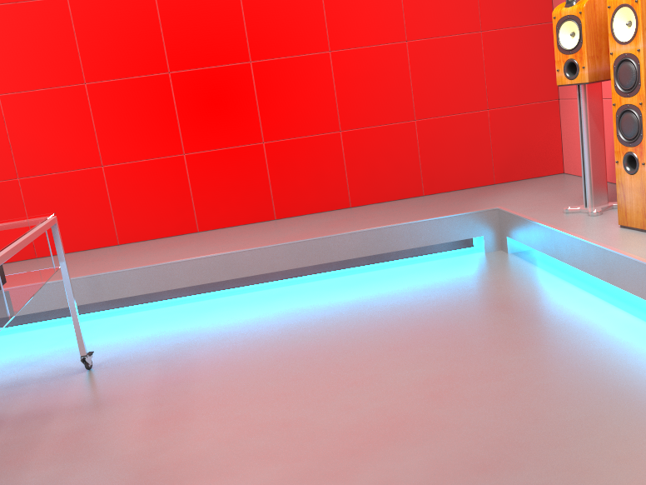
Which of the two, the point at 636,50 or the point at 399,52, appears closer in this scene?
the point at 636,50

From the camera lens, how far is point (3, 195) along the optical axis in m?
4.54

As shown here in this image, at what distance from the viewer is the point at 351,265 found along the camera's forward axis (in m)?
4.31

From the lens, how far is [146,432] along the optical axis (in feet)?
8.14

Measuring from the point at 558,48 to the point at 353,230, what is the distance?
4.61 ft

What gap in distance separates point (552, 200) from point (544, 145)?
95 cm

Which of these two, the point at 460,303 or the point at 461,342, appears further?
the point at 460,303

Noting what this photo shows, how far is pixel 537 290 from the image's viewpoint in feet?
11.1

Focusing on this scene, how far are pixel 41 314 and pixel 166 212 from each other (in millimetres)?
1004

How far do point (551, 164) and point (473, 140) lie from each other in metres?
0.59

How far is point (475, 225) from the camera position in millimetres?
4160

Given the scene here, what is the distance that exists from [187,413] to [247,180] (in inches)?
93.1

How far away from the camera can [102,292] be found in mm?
3936

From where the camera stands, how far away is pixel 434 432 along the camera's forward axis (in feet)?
7.16

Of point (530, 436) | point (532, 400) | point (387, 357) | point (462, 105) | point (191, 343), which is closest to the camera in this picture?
point (530, 436)

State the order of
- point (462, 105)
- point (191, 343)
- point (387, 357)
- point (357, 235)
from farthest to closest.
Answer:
point (462, 105), point (357, 235), point (191, 343), point (387, 357)

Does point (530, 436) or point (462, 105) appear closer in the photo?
point (530, 436)

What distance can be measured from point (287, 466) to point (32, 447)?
0.95 metres

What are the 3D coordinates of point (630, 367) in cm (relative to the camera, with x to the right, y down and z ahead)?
(102, 42, 242)

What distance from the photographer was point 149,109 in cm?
457

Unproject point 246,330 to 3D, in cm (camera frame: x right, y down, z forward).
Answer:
(-35, 41, 342)

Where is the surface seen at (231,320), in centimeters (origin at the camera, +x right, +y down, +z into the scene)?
(-44, 38, 361)

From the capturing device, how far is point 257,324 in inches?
137
